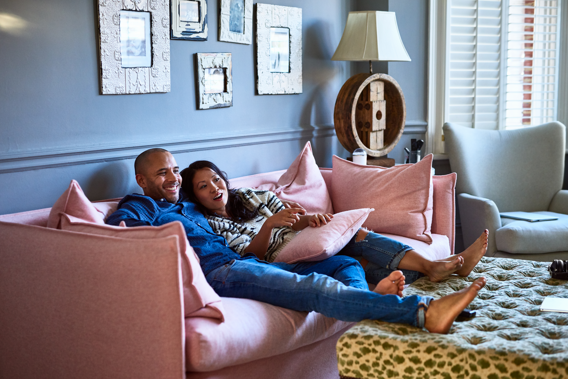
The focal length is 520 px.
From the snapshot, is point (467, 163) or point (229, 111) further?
point (467, 163)

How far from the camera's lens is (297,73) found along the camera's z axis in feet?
10.8

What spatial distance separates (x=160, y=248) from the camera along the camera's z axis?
1.40 metres

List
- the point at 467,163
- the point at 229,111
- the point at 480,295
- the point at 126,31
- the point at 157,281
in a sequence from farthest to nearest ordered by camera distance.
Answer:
the point at 467,163 > the point at 229,111 > the point at 126,31 > the point at 480,295 > the point at 157,281

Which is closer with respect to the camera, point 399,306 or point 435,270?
point 399,306

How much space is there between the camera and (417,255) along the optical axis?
217 centimetres

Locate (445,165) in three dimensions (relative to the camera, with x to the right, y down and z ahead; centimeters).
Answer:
(120, -18, 391)

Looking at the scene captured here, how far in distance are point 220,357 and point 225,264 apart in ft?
1.63

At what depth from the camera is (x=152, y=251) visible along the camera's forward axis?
1.41 meters

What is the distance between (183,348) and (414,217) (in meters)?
1.52

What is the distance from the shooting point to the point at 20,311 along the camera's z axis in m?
1.62

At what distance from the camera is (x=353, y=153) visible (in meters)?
3.26

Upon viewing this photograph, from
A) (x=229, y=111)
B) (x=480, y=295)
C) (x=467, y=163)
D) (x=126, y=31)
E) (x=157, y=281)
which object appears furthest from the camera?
(x=467, y=163)

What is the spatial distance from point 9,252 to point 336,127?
84.8 inches

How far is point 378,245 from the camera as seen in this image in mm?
2295

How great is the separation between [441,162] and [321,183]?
54.5 inches

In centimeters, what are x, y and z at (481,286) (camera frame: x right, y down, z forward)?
(61, 30, 163)

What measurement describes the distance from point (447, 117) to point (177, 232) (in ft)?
9.45

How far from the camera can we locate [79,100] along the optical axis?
218cm

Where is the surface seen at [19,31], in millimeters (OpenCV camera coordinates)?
(-997, -593, 1975)

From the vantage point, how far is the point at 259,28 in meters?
3.01

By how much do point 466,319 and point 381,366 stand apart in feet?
1.17
